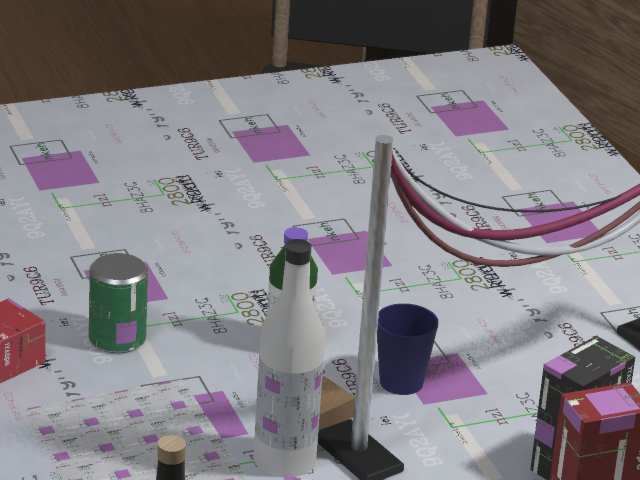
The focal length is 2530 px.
**Range to the cup at (405, 346)?**
10.3 feet.

**Could you figure out which of the bottle at (290, 373) and point (98, 56) is farther away?**
Point (98, 56).

**Now find how far point (537, 445) is from point (406, 439).**
0.6 feet.

**distance from camera to the can at (118, 302)?**
10.5 feet.

**How much distance separates the camera from point (406, 439)?**
10.2 feet.

**how far apart the cup at (405, 346) and the bottle at (290, 373)**
0.8 feet.

**How much further away from here is point (299, 9) than point (126, 427)?**
5.9 feet.

